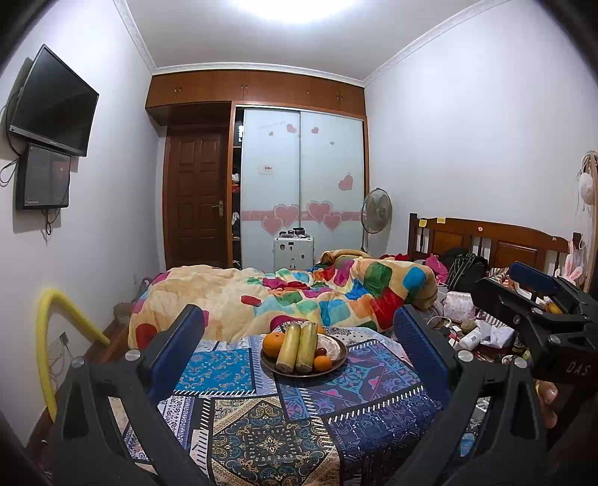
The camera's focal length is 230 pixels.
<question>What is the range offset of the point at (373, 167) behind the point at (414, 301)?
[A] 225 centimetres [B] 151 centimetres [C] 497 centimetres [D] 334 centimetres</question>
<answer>[B] 151 centimetres</answer>
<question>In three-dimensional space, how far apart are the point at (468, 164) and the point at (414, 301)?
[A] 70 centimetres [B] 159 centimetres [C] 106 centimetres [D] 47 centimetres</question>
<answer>[C] 106 centimetres</answer>
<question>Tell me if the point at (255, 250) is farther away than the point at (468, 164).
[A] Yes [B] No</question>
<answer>[A] Yes</answer>
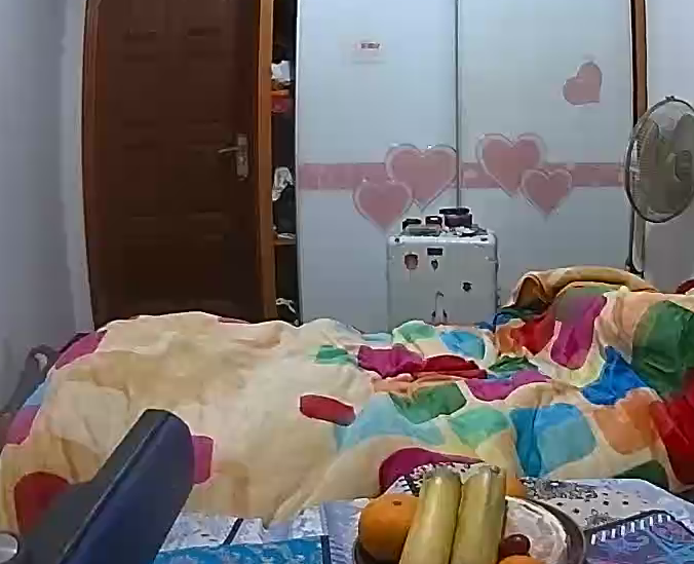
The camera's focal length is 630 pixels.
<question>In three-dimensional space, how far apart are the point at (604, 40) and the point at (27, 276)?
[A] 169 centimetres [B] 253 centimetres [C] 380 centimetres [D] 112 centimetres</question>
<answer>[B] 253 centimetres</answer>
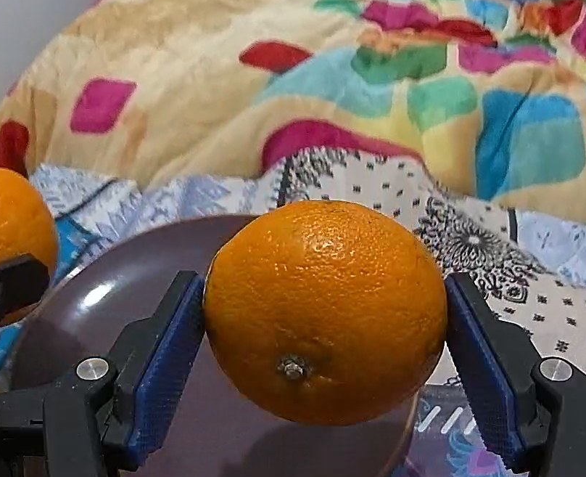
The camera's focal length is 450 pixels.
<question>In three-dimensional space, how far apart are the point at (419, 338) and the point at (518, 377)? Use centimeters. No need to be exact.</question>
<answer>3 centimetres</answer>
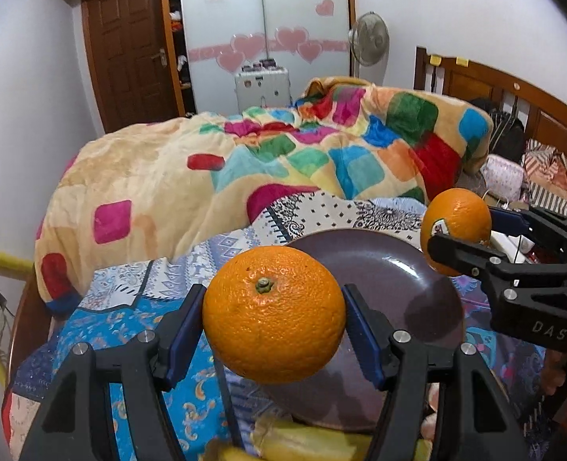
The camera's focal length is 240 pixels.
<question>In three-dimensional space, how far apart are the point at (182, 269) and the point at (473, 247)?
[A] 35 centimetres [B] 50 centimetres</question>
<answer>[A] 35 centimetres</answer>
